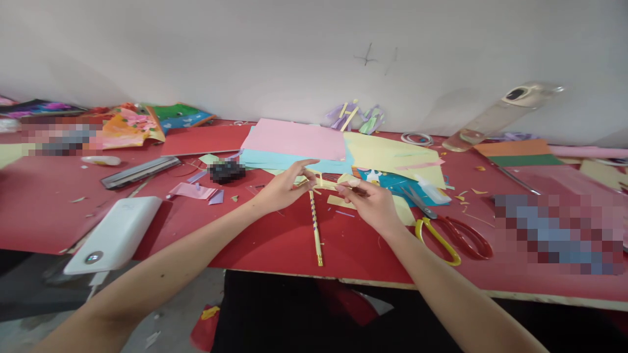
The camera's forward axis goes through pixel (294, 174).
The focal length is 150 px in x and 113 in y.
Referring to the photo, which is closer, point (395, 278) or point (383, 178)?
point (395, 278)

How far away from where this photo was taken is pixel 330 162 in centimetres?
41.7

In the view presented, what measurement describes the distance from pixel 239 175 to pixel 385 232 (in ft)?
1.06

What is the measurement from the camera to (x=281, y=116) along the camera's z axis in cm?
53.0

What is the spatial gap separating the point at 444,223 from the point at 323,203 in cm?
23.9

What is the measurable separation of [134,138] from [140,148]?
0.178ft

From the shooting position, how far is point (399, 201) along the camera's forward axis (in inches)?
13.21

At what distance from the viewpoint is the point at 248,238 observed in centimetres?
27.3

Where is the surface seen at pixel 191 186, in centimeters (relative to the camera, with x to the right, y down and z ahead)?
(-23.1, 3.5, 34.5)

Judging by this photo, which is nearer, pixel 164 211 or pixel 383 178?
pixel 164 211

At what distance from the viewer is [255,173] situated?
0.38 meters

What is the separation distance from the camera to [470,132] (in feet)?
1.50

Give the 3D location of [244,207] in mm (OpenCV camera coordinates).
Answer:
(-79, 69, 243)

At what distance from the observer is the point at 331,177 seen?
1.236 ft

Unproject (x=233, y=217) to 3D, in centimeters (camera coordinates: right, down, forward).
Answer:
(-9.5, 8.7, 23.8)

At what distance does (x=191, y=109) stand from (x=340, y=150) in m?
0.54

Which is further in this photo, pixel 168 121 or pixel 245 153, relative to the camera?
pixel 168 121

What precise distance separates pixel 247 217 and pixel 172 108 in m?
0.56

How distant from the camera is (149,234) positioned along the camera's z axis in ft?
0.90

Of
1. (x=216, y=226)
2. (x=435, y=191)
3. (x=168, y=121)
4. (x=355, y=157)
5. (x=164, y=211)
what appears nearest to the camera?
(x=216, y=226)

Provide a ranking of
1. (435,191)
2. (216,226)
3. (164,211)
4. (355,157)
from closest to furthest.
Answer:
(216,226) < (164,211) < (435,191) < (355,157)

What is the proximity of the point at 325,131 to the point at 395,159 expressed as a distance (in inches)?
9.63

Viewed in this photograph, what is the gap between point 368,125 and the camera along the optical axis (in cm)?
51.8
